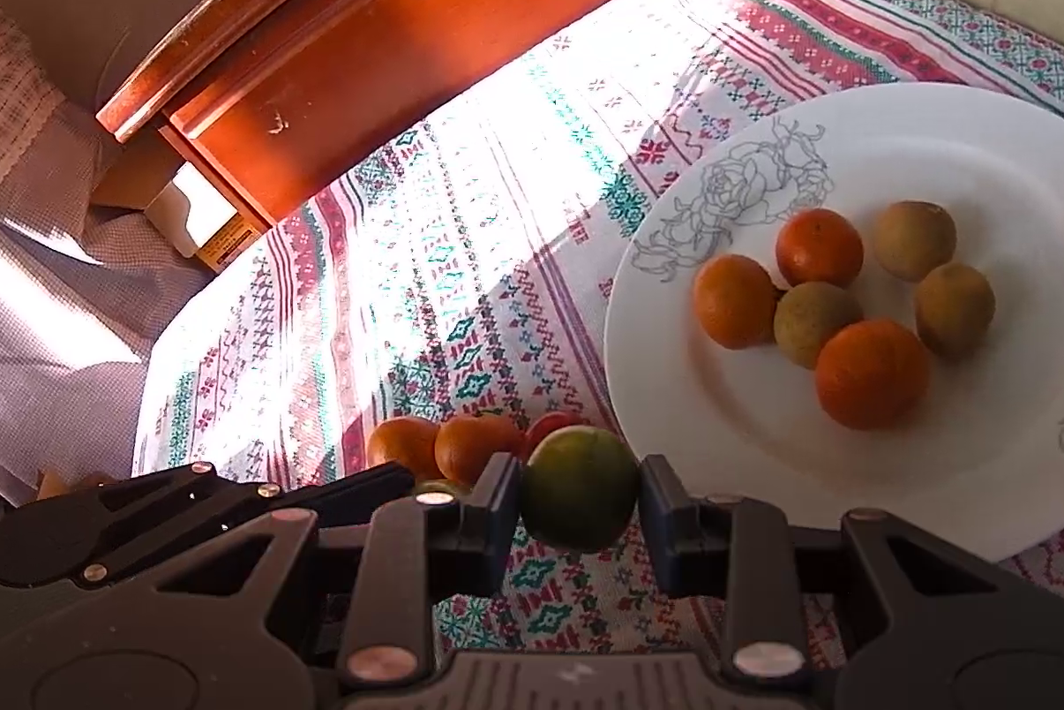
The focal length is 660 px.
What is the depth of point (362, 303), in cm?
33.8
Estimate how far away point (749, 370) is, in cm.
20.9
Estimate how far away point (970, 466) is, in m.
0.15
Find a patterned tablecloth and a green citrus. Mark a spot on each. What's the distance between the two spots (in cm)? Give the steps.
Patterned tablecloth: at (425, 288), depth ≈ 32.1 cm
Green citrus: at (580, 488), depth ≈ 12.6 cm
Gap across the image ≈ 8.8 cm
Depth gap = 32.1 − 12.6 = 19.5 cm
Total distance = √(gap across the image² + depth gap²) = √(8.8² + 19.5²) = 21.4 cm
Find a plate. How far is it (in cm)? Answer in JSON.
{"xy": [1052, 217], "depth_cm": 18.0}
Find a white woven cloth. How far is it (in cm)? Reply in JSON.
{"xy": [443, 217], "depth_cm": 34.1}
